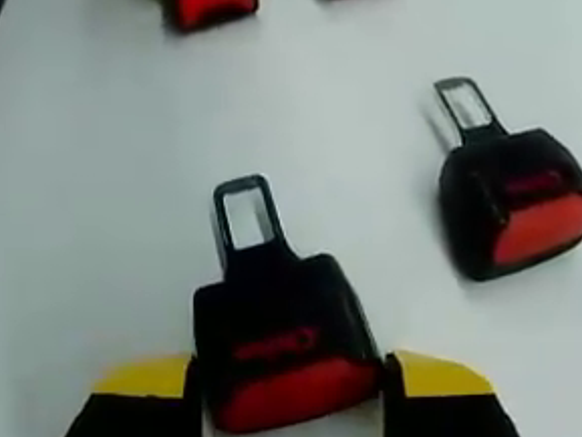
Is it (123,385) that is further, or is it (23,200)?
(23,200)

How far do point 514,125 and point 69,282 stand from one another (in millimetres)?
194

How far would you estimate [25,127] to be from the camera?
19.7 centimetres

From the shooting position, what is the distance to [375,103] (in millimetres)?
176

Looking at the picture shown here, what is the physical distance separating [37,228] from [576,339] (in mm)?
216

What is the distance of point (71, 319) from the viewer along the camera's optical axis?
0.142m

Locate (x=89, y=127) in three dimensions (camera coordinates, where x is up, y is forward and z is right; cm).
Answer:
(4.3, 19.0, -9.9)

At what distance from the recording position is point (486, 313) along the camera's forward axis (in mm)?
128

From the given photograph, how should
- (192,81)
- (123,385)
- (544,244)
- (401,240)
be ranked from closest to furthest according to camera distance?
(123,385), (544,244), (401,240), (192,81)

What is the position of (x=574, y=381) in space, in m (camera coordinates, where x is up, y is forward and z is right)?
(-0.057, 0.112, 0.094)

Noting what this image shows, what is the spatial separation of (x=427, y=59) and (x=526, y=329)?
0.131 metres

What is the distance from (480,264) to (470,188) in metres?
0.025

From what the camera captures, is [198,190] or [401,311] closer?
[401,311]

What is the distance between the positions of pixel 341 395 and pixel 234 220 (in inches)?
2.88

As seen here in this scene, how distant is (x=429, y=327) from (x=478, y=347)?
1.8cm

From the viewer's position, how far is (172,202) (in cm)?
16.3

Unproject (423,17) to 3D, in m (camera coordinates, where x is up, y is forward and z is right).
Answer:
(0.108, 0.205, 0.073)

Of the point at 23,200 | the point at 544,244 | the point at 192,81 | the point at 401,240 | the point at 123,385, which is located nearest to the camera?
the point at 123,385

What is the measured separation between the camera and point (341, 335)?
4.50 inches

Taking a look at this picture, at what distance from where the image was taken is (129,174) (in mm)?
172

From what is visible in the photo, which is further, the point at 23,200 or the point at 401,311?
the point at 23,200

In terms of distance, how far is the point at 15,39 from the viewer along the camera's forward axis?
0.250 m

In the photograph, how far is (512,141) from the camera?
12.9cm
